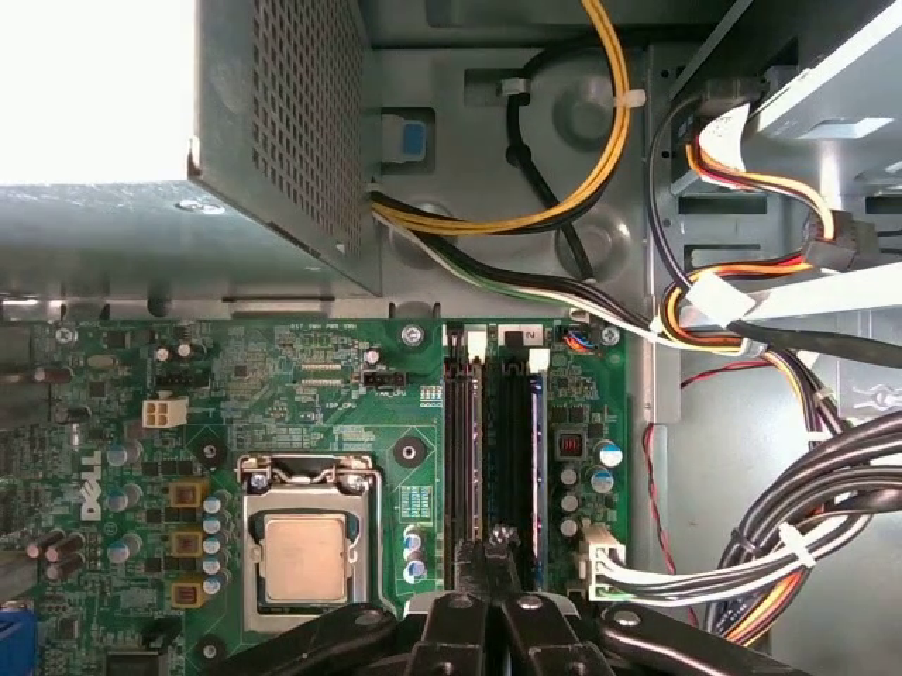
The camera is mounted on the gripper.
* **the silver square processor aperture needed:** 3 cm
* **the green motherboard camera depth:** 21 cm
